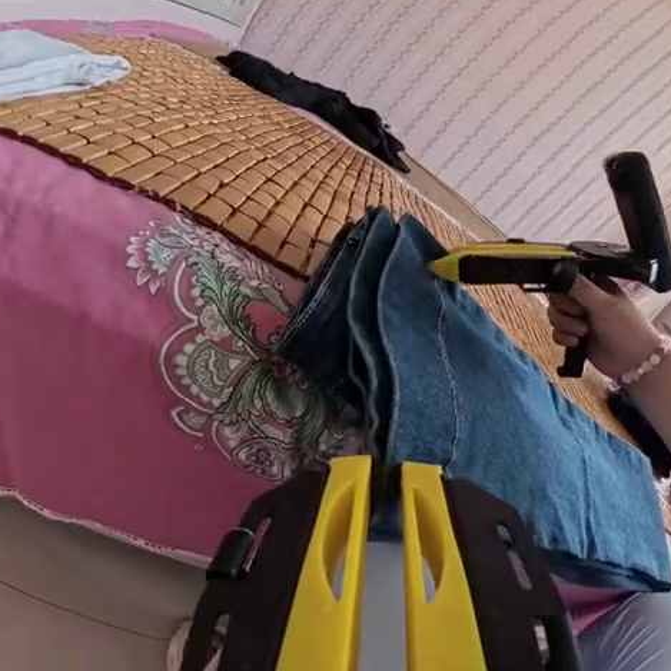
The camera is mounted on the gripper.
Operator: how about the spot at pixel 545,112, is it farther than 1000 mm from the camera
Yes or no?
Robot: yes
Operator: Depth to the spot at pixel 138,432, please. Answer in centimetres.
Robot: 30.6 cm
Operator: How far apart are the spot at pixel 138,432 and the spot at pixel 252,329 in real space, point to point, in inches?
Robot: 5.0 in
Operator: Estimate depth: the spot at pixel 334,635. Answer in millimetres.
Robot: 58 mm
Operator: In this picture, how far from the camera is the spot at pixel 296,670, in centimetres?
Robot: 5.2 cm
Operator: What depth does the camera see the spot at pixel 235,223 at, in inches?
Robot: 14.5 in
